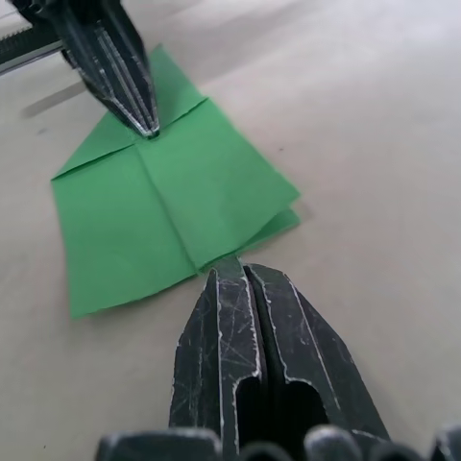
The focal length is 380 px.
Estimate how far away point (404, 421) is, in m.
0.078
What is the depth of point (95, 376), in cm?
9.8
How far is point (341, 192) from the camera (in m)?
0.117
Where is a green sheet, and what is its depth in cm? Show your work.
Pixel: (153, 210)
Opposite edges: (69, 287), (233, 129)
Apparent span = √((233 − 69)² + (287 − 129)²) = 228 px
True span ≈ 8.1 cm
Distance = focal length × true span / apparent span = 380 × 8.1 / 228 = 13.5 cm
